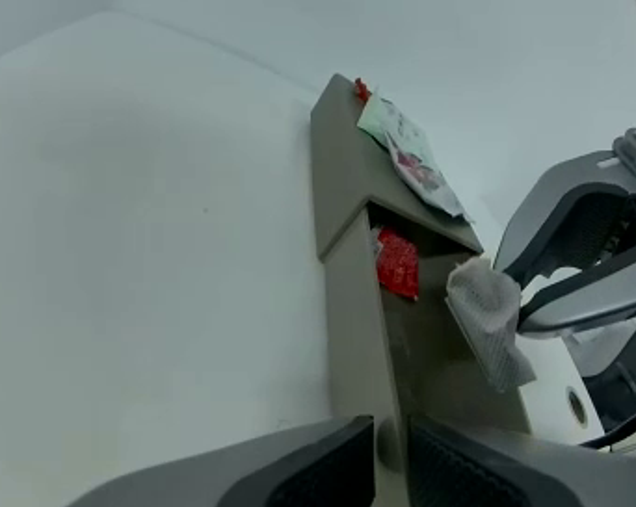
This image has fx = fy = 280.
How far back from the lens is the surface at (581, 346)? (Unit: centimeters) Roughly is fine.
Answer:
127
Estimate the real-world distance between the surface at (404, 127) and the cardboard tray at pixel (346, 327). (Unit: centimeters) Roughly is fine.
Answer:
22
From this vantage point, how far off is the surface at (404, 127)? (Unit: centimeters) Roughly is fine.
Answer:
27
Farther one, the cardboard tray at pixel (346, 327) or the surface at (307, 285)?
Answer:
surface at (307, 285)
Say the depth of the surface at (251, 58). (Unit: centimeters) Roughly is fine.
Answer:
40
Is the distance from the camera to the surface at (549, 405) smaller than the distance from the camera to the surface at (517, 322)?
Answer:
nope
